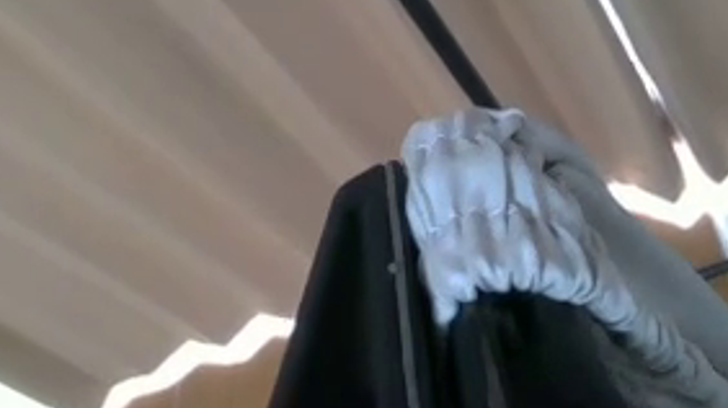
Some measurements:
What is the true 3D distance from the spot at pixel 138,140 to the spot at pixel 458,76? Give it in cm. 61.0 centimetres
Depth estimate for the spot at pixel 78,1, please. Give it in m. 1.081 metres
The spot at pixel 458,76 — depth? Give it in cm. 83.1 centimetres
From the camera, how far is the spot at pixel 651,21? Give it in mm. 1131 millimetres
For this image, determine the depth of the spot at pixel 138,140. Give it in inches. 49.9 inches
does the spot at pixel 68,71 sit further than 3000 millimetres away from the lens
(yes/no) no
